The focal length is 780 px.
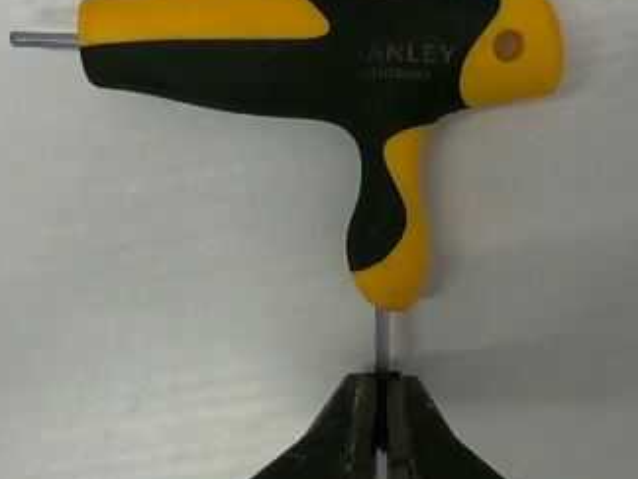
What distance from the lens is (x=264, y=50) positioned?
123mm

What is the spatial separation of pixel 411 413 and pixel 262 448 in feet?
0.168

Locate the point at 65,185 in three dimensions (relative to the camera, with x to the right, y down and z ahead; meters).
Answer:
(-0.046, -0.010, 0.146)

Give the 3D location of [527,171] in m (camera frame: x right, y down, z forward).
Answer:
(0.037, -0.012, 0.136)

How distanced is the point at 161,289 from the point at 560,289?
0.246 feet

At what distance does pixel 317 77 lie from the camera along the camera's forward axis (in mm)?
123

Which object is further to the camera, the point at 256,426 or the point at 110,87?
the point at 256,426

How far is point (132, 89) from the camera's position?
5.19 inches

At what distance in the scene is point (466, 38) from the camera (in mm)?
119

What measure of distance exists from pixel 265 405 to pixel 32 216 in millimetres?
57

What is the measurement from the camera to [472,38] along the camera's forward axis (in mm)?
118

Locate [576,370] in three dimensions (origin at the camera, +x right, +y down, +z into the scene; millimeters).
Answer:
(50, 25, 145)

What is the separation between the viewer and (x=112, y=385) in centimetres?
15.6

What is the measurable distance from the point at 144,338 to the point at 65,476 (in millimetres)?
37

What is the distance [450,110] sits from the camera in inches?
4.94

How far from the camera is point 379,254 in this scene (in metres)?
0.130

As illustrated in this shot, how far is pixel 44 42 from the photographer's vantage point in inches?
5.48

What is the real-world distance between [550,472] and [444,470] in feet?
0.232

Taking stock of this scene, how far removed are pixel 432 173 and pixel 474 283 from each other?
2.2cm

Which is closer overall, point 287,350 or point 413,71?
point 413,71
